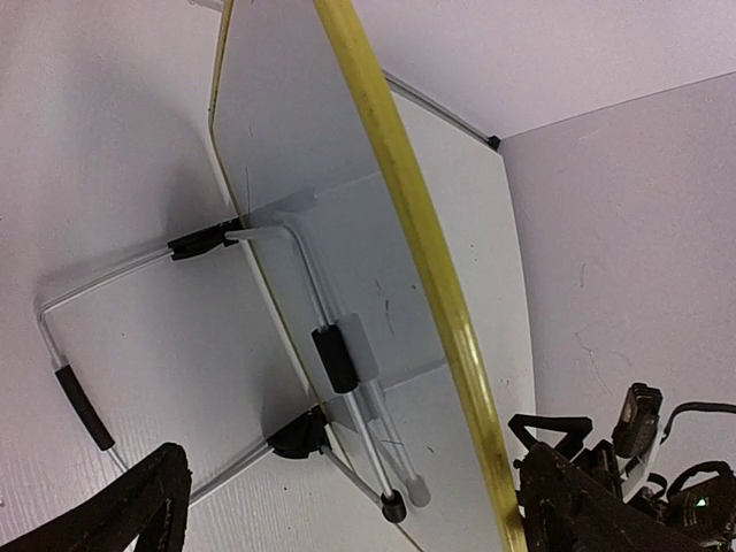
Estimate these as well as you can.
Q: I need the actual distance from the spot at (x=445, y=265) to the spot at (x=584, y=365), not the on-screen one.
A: 27.9 inches
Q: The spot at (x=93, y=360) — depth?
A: 7.4 inches
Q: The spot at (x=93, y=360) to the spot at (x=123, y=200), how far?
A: 4.0 inches
